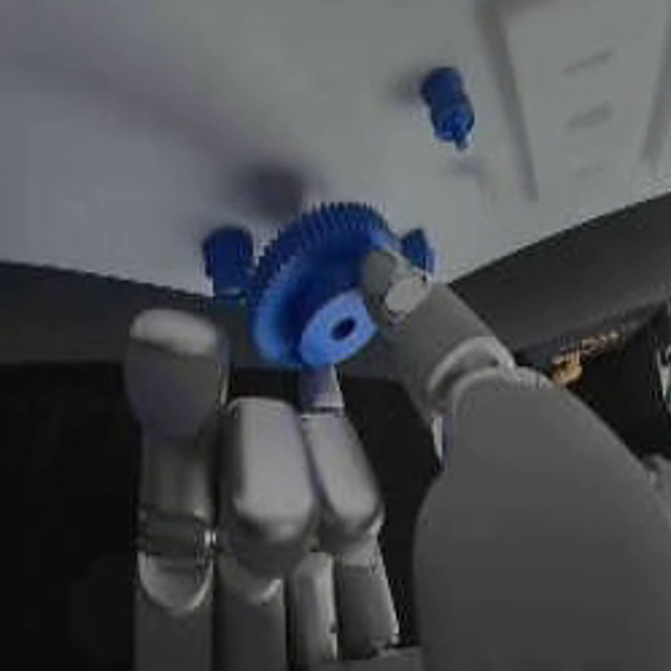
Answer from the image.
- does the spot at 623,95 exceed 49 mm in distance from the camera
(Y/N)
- Y
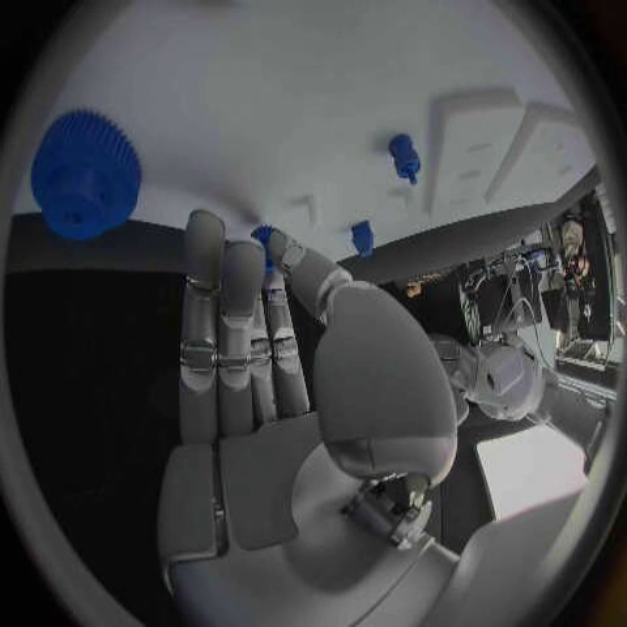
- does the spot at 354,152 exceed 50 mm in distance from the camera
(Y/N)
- Y
